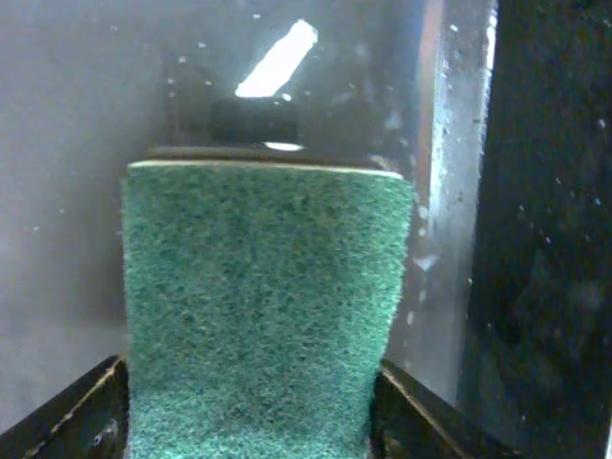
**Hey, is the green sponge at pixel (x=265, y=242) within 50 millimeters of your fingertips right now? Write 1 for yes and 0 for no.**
1

